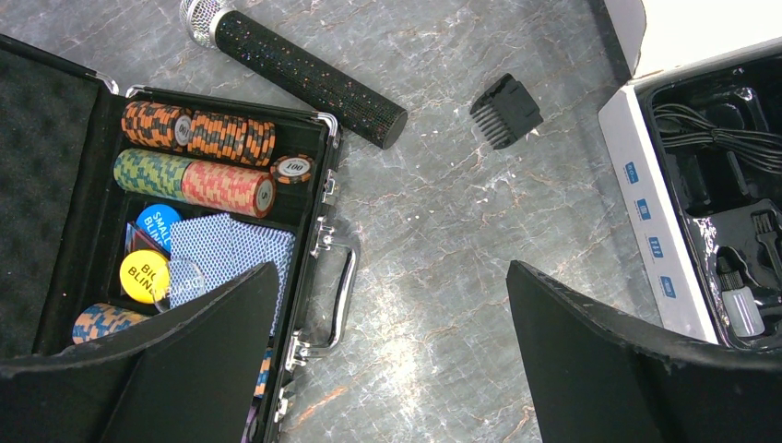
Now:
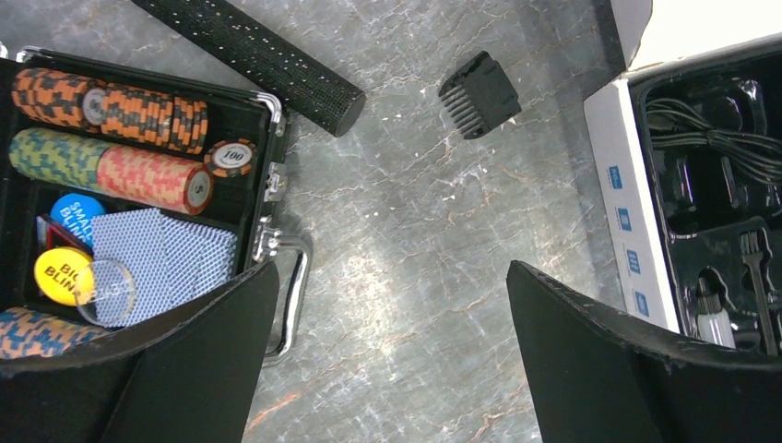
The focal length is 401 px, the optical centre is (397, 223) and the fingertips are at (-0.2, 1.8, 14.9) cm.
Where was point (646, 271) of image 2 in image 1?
[669, 254]
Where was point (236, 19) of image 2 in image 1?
[300, 56]
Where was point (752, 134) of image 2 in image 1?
[753, 131]
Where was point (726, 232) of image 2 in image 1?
[738, 213]
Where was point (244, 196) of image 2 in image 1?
[302, 201]
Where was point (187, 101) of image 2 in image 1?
[258, 122]
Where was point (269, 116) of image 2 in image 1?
[327, 131]
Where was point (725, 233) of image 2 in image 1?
[738, 215]
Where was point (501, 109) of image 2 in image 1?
[525, 121]
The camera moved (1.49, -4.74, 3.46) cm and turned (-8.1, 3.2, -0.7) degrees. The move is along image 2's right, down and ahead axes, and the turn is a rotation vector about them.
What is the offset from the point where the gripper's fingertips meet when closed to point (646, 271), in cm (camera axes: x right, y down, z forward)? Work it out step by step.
In image 1: (669, 254)
Lens distortion: small
Corrected for the turn = (669, 254) rotated by (8.1, -3.2, 0.7) degrees = (637, 200)
Shift in y = 200 − 271 = -71 px
Pixels from centre = 200 − 223 = -23 px
Depth = (focal length × move down − pixels from centre × move ahead) / shift = (401 × (-4.74) − (-23) × 3.46) / (-71) = (-1900.74 − (-79.58)) / (-71) = -1821.16 / (-71) = 25.7 cm
Right of the camera ≈ 16.2 cm
Down from the camera ≈ 3.1 cm
From the fingertips = (right, down, depth) − fingertips = (16.2, 3.1, 25.7) − (-0.2, 1.8, 14.9) = (16.4, 1.3, 10.8) cm
Is that point where the fingertips would close? no
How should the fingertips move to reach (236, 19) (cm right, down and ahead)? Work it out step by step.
In image 1: (300, 56)
Lens distortion: small
Corrected for the turn = (300, 56) rotated by (8.1, -3.2, 0.7) degrees = (270, -20)
Shift in y = -20 − 19 = -39 px
Pixels from centre = -20 − 223 = -243 px
Depth = (focal length × move down − pixels from centre × move ahead) / shift = (401 × (-4.74) − (-243) × 3.46) / (-39) = (-1900.74 − (-840.78)) / (-39) = -1059.96 / (-39) = 27.2 cm
Right of the camera ≈ -11.1 cm
Down from the camera ≈ -14.0 cm
From the fingertips = (right, down, depth) − fingertips = (-11.1, -14.0, 27.2) − (-0.2, 1.8, 14.9) = (-10.9, -15.8, 12.3) cm
Is that point where the fingertips would close? no
